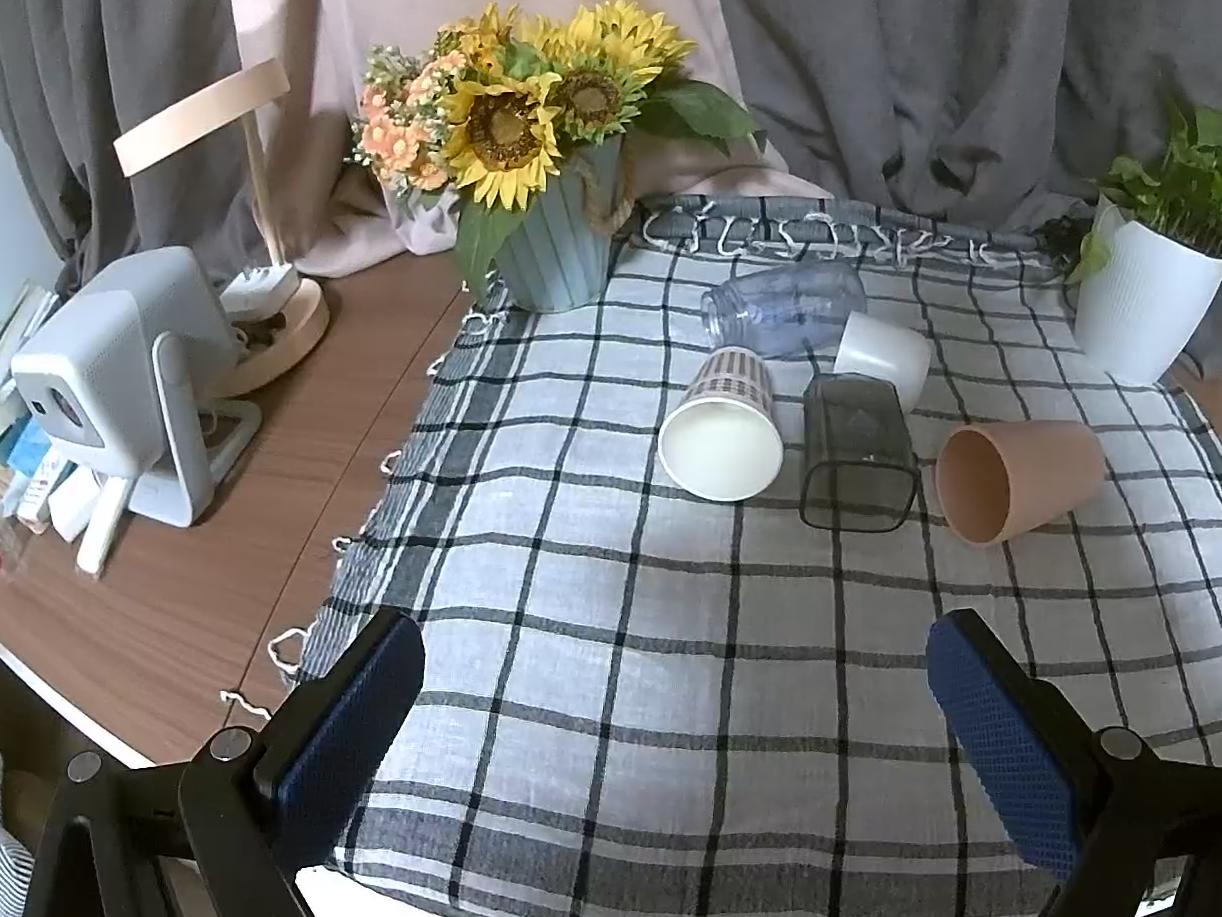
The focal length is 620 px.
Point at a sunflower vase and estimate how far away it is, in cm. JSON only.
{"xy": [547, 231], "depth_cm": 48.0}
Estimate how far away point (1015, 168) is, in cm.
49.1
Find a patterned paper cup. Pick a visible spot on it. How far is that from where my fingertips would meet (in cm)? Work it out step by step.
Where the fingertips would meet: pixel (673, 600), depth: about 13.1 cm
Patterned paper cup: pixel (724, 426), depth: about 35.9 cm
Ahead = object depth - fingertip depth = 35.9 - 13.1 = 22.8 cm
Right of the fingertips: about 2.9 cm
Down from the fingertips: about -4.3 cm
Distance = sqrt(ahead^2 + right^2 + down^2) = sqrt(22.8^2 + 2.9^2 + (-4.3)^2) = 23.4 cm
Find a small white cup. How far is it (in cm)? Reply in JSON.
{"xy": [882, 360], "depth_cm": 40.0}
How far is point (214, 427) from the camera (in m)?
0.451
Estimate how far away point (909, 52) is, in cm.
46.0
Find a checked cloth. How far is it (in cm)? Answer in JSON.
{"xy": [682, 641], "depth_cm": 32.0}
